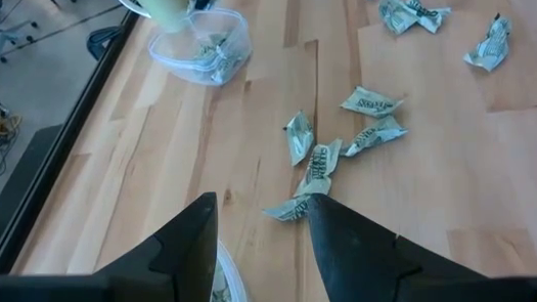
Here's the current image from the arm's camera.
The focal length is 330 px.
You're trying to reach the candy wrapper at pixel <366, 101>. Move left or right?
The candy wrapper at pixel <366, 101> is positioned to the gripper's right.
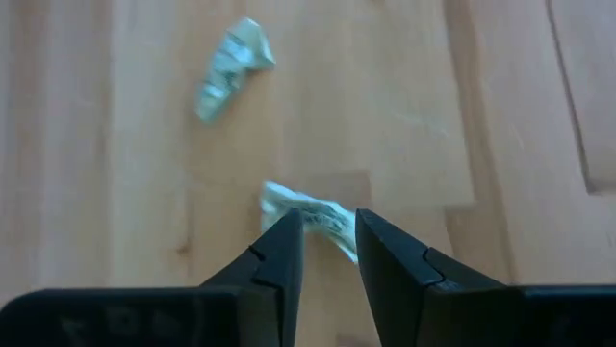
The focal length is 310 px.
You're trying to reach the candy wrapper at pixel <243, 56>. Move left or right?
The candy wrapper at pixel <243, 56> is positioned to the gripper's left.
